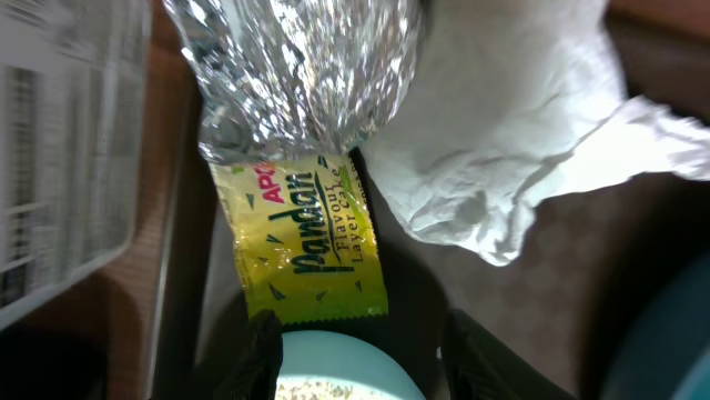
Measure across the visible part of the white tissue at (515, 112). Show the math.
True size: about 8.9 cm
Edges: (371, 174), (619, 69)
Apparent size = sqrt((619 - 371)^2 + (174 - 69)^2) = 269 px
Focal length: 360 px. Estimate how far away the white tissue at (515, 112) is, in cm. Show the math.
Depth = focal length * true size / apparent size = 360 * 8.9 / 269 = 11.9 cm
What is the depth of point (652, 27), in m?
0.138
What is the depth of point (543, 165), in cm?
13.1
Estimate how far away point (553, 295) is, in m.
0.155
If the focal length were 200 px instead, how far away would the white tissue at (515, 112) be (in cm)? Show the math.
Depth = focal length * true size / apparent size = 200 * 8.9 / 269 = 6.6 cm
